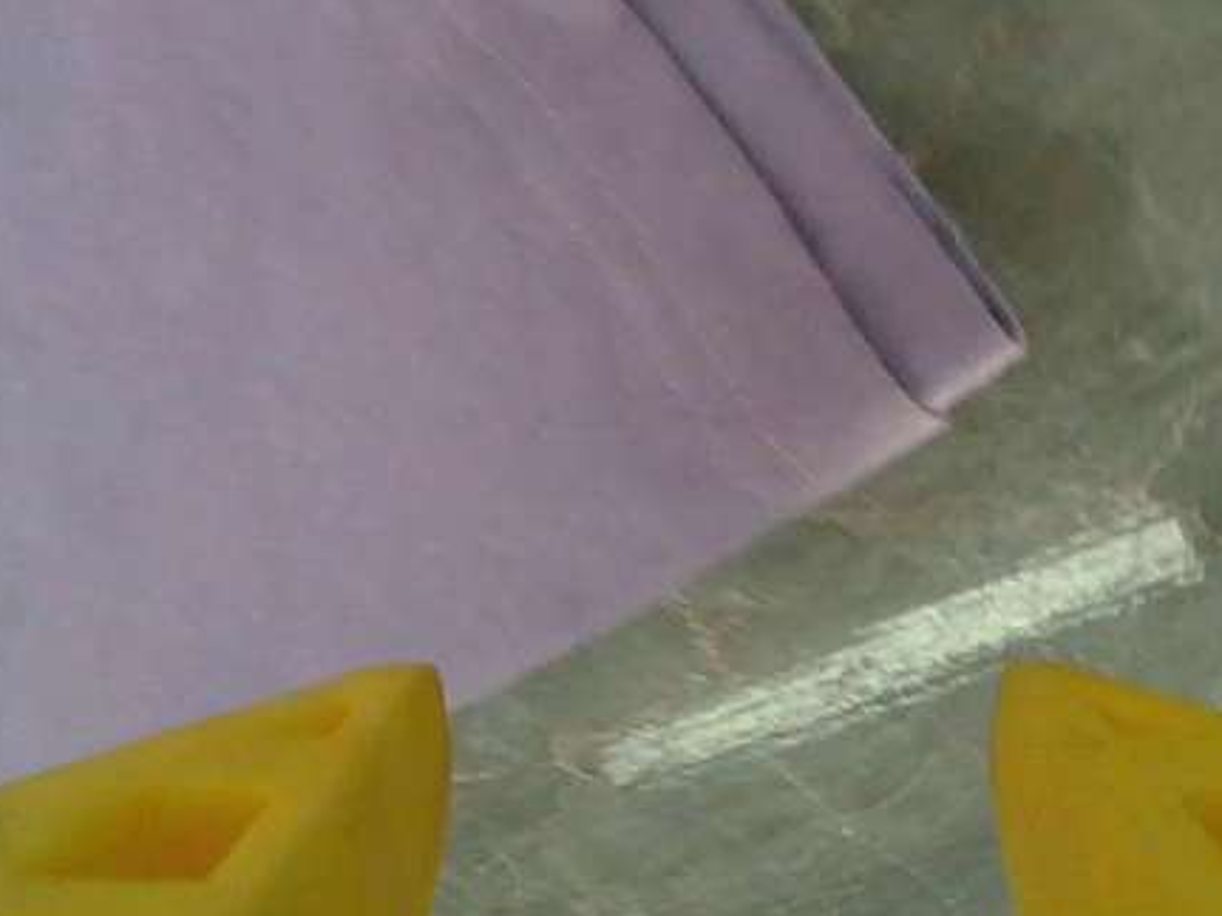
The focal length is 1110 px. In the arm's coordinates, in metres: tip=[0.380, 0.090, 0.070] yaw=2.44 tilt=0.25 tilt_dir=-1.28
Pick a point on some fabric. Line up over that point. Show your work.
Fabric: pixel (355, 245)
Spot straight below the gripper: (808, 449)
Offset right in the image ≈ -0.060 m
Offset up in the image ≈ 0.024 m
Image right, in the arm's axes = (cos(yaw), sin(yaw)) = (cos(2.44), sin(2.44)) = (-0.764, 0.645)
Image up, in the arm's axes = (-sin(yaw), cos(yaw)) = (-0.645, -0.764)
Move = offset right * image right + offset up * image up = -0.060 * (-0.764, 0.645) + 0.024 * (-0.645, -0.764) = (0.030, -0.057) m
Target = tip + move = (0.380, 0.090) + (0.030, -0.057) = (0.410, 0.033) m
Length of the move = sqrt(0.030^2 + (-0.057)^2) = 0.064 m
Lined up already (within 0.02 m)? 0.064 >= 0.02, so no
